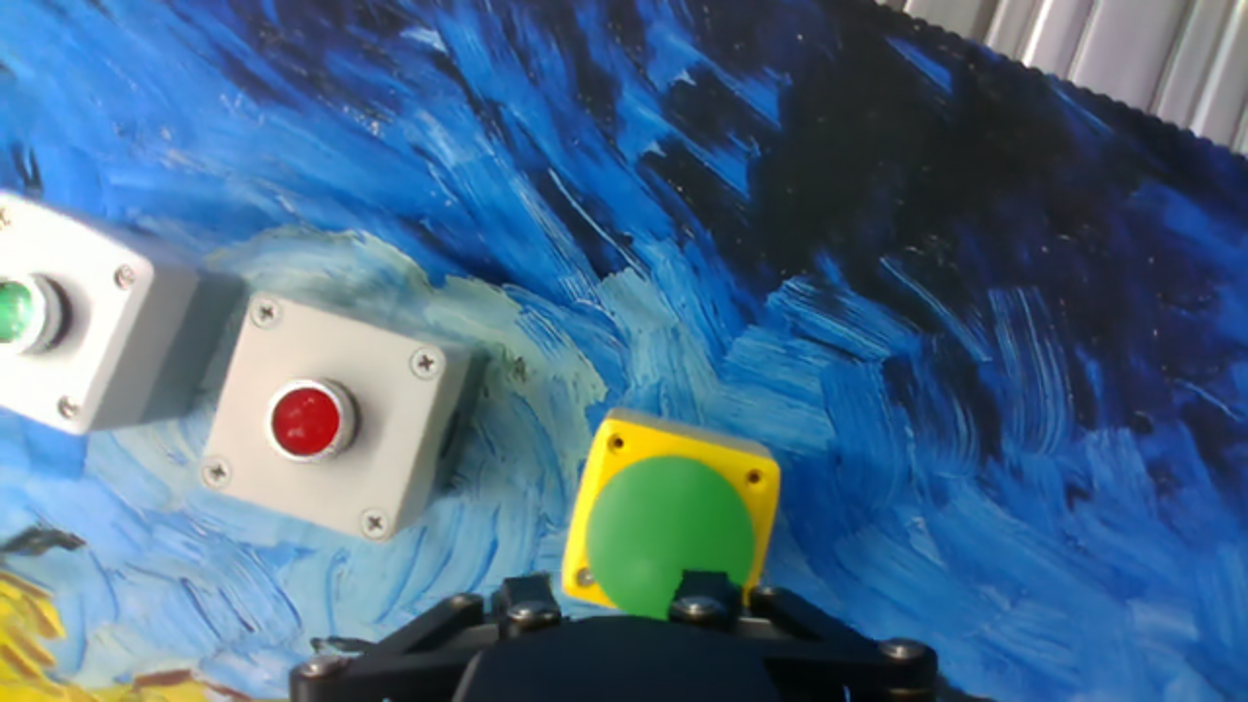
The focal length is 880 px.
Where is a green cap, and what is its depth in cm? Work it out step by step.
Pixel: (669, 517)
Edge pixels: (590, 564), (742, 502)
Apparent size = √((742 − 590)² + (564 − 502)²) = 164 px
Real size ≈ 5.8 cm
Depth = focal length × real size / apparent size = 880 × 5.8 / 164 = 31.1 cm
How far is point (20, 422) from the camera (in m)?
0.402
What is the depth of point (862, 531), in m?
0.392
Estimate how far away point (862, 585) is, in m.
0.393
